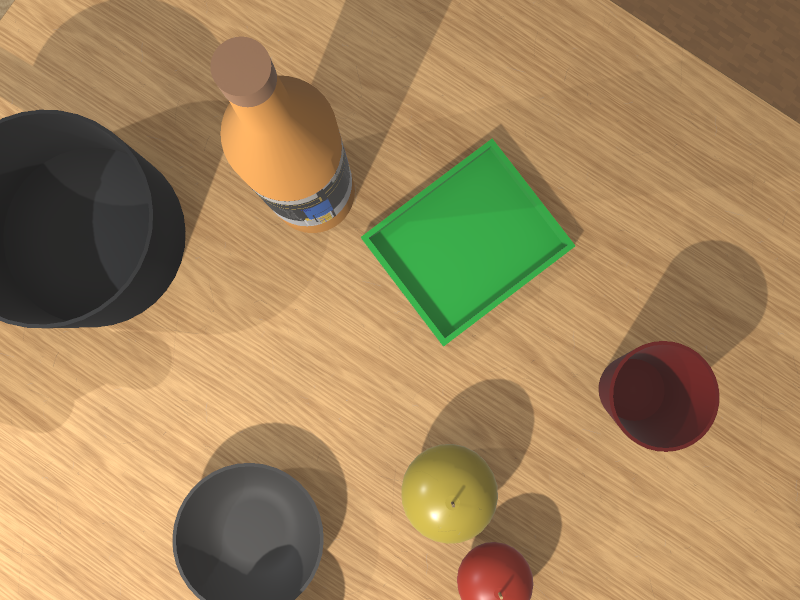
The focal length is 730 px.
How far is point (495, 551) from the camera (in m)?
0.601
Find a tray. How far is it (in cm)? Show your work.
Pixel: (467, 242)
Opposite edges: (402, 291), (533, 192)
Apparent span = sqrt((533 - 402)^2 + (291 - 192)^2) = 164 px
True span ≈ 14.5 cm
Depth = focal length * true span / apparent span = 730 * 14.5 / 164 = 64.5 cm
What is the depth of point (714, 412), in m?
0.572
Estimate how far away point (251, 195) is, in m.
0.660
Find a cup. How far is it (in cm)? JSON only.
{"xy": [661, 395], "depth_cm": 64.7}
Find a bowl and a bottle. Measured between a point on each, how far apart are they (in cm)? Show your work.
Bowl: at (248, 535), depth ≈ 63.9 cm
Bottle: at (282, 138), depth ≈ 43.0 cm
Difference across the image ≈ 30.7 cm
Depth difference = 63.9 - 43.0 = 20.9 cm
Distance = sqrt(difference across the image^2 + depth difference^2) = sqrt(30.7^2 + 20.9^2) = 37.1 cm
